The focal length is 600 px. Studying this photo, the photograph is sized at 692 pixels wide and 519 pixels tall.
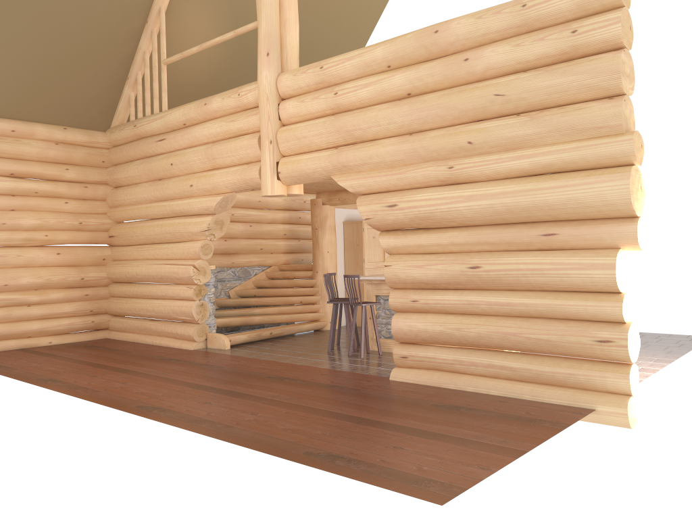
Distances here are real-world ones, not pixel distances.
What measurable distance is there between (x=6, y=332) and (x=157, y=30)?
6495 mm

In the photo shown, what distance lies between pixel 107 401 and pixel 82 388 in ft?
3.19

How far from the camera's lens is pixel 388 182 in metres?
7.90

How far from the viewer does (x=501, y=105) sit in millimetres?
6832

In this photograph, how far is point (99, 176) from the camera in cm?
1260

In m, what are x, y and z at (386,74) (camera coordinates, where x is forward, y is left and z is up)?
(7.96, -0.54, 2.45)

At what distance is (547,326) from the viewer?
21.3ft

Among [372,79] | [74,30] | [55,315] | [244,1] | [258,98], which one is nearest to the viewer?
[372,79]

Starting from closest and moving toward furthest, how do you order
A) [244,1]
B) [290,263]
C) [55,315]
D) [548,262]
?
[548,262] < [55,315] < [244,1] < [290,263]

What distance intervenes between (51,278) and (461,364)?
862cm

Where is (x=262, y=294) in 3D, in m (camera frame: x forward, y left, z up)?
(13.19, 1.84, -0.77)

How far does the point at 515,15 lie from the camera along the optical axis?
22.0ft

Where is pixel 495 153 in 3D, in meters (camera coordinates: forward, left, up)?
(6.94, -1.73, 1.23)

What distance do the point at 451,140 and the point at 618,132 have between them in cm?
189

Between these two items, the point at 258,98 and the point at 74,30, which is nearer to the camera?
the point at 258,98

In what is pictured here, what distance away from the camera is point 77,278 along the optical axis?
1223 centimetres

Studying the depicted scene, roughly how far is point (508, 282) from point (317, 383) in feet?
8.94

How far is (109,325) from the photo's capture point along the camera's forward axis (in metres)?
12.8

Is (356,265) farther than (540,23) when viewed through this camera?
Yes

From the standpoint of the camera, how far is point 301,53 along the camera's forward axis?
14.7 m

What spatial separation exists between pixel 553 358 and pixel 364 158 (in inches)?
139

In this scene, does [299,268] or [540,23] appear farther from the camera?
[299,268]

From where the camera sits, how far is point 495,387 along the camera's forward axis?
6.84 meters
